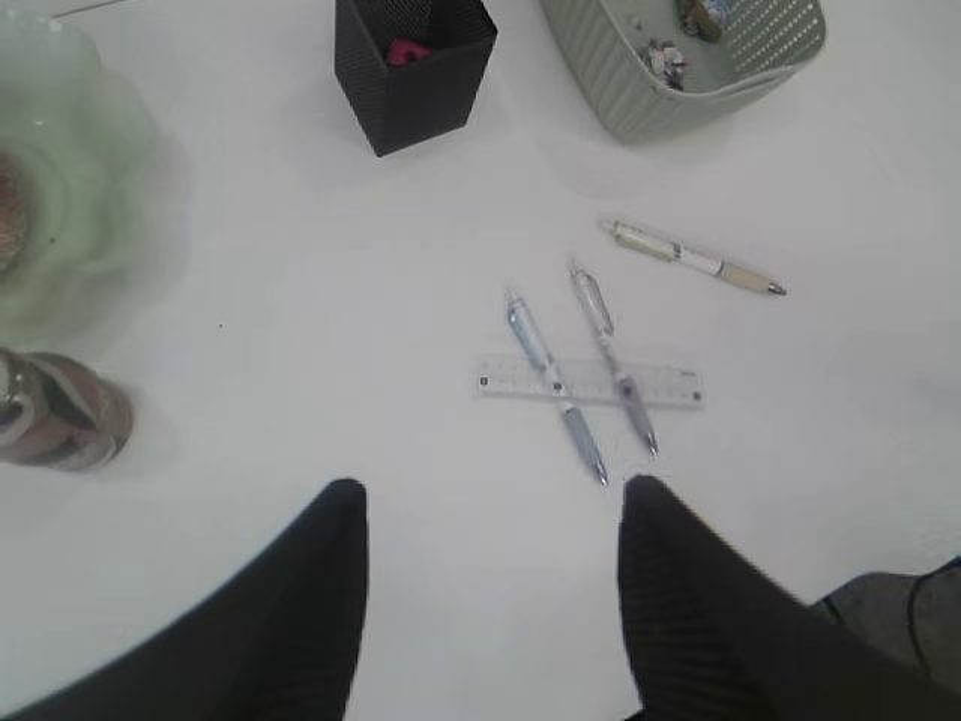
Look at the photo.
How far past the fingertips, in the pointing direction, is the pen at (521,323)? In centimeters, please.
~36.6 cm
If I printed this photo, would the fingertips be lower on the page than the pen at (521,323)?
yes
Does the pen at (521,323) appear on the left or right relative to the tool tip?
right
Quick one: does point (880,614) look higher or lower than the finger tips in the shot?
lower
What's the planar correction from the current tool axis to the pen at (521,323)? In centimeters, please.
right by 2.3 cm / down by 9.8 cm
